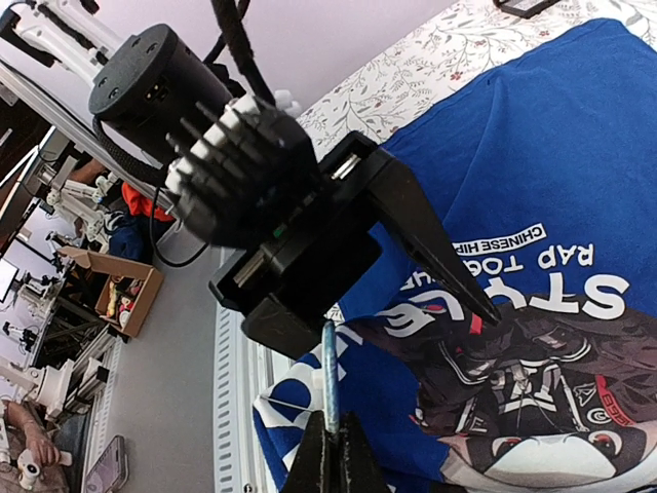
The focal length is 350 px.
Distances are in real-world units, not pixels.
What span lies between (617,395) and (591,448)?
0.035 metres

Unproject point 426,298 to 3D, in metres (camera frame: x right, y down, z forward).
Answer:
(0.064, 0.036, 0.227)

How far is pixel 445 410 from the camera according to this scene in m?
0.168

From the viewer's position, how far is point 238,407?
29.7cm

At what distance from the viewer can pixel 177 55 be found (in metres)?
0.132

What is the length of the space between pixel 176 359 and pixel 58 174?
63.0 cm

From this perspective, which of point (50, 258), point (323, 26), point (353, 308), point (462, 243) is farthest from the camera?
point (50, 258)

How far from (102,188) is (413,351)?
1.193 m

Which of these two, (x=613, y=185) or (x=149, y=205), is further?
(x=149, y=205)

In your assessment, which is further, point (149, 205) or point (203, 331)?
point (149, 205)

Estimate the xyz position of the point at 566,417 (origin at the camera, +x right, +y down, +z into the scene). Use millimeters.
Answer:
(117, 86, 132)

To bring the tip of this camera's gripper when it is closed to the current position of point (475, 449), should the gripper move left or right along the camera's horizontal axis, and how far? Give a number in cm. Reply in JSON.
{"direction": "right", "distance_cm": 6.9}

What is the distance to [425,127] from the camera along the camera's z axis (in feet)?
1.140

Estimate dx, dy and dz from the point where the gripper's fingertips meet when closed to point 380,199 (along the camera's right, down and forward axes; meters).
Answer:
(0.019, -0.071, 0.048)

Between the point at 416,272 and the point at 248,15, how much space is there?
21.32 inches

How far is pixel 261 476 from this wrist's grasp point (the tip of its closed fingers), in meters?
0.203

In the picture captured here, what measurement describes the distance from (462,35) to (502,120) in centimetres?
23.9

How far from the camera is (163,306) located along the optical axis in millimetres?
538

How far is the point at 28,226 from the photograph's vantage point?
2661 millimetres

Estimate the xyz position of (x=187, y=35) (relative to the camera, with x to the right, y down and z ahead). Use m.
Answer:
(-0.264, -0.385, 0.529)

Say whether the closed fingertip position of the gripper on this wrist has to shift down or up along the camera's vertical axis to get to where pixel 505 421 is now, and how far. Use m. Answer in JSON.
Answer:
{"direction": "down", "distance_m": 0.038}

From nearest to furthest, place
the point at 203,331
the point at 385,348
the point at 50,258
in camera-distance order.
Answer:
the point at 385,348
the point at 203,331
the point at 50,258

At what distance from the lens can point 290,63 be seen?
585 millimetres

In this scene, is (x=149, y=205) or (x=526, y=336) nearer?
(x=526, y=336)

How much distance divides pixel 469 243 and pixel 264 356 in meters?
0.209

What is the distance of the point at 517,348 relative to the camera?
0.173m

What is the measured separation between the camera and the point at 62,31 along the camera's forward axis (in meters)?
0.190
